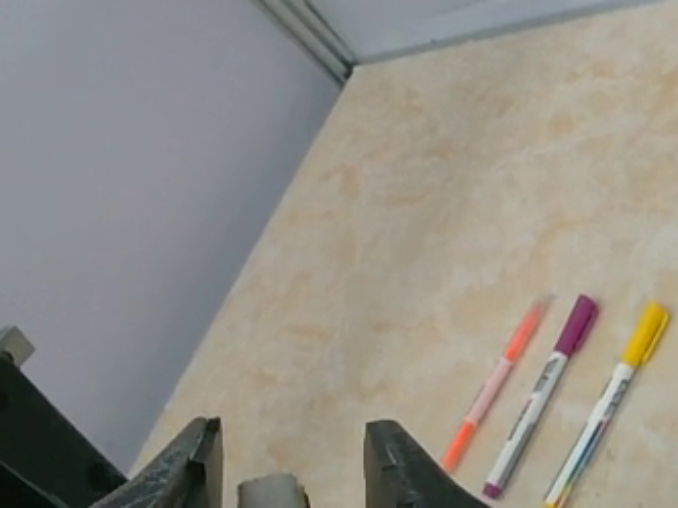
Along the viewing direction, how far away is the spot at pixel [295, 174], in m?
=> About 0.956 metres from the camera.
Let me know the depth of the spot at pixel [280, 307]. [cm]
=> Roughly 75.5 centimetres from the viewpoint.
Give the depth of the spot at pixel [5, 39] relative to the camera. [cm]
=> 75.5 centimetres, roughly.
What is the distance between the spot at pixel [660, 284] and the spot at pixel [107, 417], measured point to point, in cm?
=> Around 57.6 centimetres, point to point.
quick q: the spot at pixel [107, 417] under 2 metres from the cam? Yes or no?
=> Yes
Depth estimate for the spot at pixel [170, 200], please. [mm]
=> The spot at pixel [170, 200] sits about 864 millimetres away.
